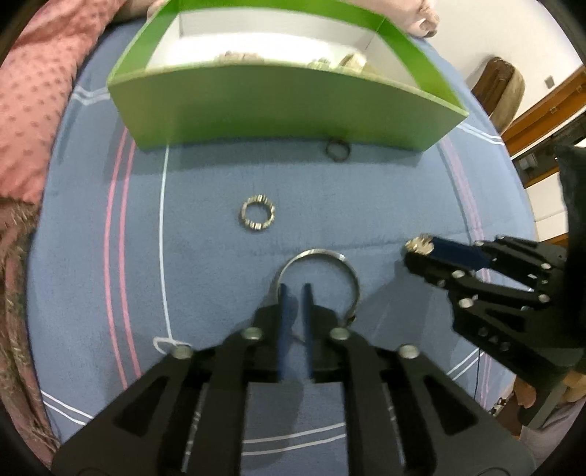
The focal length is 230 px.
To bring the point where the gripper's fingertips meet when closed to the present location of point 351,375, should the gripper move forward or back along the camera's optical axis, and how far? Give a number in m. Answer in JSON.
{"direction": "back", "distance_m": 0.076}

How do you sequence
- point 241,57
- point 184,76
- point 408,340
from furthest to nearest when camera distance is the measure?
point 241,57, point 408,340, point 184,76

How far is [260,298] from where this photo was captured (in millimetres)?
135

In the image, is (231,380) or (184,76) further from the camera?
(184,76)

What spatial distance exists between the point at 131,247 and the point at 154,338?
61mm

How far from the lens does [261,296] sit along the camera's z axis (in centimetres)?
13.6

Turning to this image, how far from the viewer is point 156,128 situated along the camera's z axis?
12.0cm

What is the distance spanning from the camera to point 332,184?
168 millimetres

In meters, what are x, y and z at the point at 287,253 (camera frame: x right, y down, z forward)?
(-0.003, 0.013, 0.146)

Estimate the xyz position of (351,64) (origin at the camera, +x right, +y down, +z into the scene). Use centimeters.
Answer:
(5.5, -16.1, 16.5)

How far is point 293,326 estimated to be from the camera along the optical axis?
135 mm

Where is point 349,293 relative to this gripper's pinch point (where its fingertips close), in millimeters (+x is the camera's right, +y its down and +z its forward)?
(40, 7, 19)

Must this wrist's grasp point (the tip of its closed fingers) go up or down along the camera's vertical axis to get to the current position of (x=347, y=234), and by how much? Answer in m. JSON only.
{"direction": "up", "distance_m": 0.034}

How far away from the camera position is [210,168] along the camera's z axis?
0.487 feet

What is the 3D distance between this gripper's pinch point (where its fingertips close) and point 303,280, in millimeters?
16

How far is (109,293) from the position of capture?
0.360 ft

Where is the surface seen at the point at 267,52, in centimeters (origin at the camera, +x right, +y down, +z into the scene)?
(-2.9, -20.6, 19.5)

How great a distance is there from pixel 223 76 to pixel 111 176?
0.376 feet

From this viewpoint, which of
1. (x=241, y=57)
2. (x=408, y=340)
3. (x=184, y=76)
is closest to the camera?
(x=184, y=76)

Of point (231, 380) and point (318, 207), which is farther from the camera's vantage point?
point (318, 207)

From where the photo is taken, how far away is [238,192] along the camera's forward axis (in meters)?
0.149

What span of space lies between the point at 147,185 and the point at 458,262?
23.9 centimetres

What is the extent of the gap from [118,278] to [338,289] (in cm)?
15.0

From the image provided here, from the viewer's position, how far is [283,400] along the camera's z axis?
0.120 metres

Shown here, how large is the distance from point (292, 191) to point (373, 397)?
0.136 m

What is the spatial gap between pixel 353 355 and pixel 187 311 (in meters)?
0.103

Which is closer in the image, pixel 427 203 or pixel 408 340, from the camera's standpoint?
pixel 408 340
